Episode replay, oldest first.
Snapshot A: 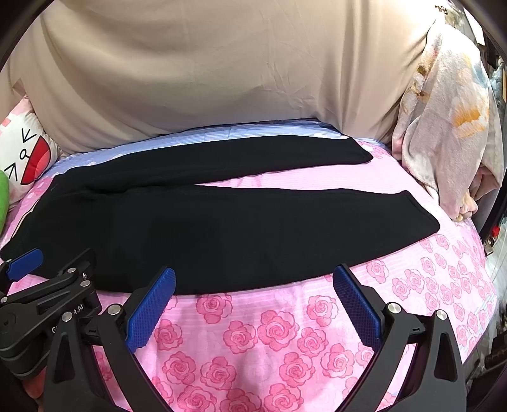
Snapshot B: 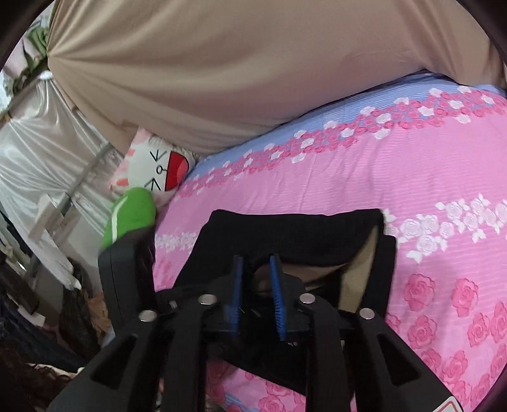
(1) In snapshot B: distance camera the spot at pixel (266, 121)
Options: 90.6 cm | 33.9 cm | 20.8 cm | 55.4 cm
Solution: 55.4 cm
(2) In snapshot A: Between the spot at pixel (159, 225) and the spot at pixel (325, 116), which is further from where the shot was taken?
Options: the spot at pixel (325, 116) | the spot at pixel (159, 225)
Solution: the spot at pixel (325, 116)
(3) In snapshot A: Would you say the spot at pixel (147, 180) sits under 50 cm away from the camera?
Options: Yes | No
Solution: Yes
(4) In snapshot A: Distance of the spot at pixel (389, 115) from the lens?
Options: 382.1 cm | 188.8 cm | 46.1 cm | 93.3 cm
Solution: 46.1 cm
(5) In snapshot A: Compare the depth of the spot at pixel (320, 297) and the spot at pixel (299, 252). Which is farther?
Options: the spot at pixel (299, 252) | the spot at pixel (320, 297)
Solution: the spot at pixel (299, 252)
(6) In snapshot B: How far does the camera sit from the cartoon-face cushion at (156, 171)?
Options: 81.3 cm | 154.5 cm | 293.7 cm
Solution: 81.3 cm
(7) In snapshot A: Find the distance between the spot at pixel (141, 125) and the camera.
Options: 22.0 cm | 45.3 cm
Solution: 45.3 cm
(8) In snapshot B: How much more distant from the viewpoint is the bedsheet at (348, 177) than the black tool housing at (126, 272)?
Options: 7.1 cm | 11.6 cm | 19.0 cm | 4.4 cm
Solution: 19.0 cm
